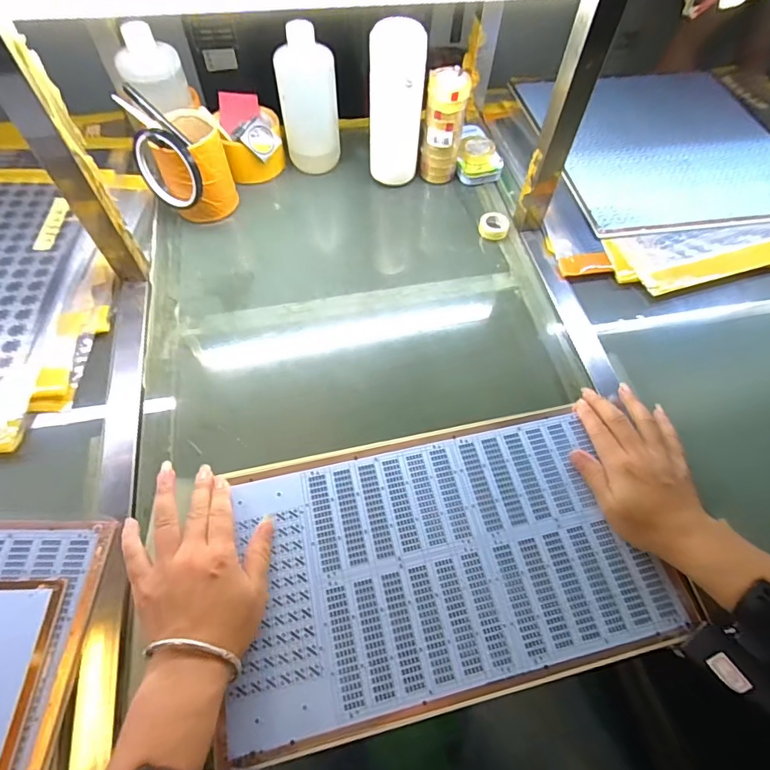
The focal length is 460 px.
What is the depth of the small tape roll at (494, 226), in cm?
62.2
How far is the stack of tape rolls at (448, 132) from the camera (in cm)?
59.6
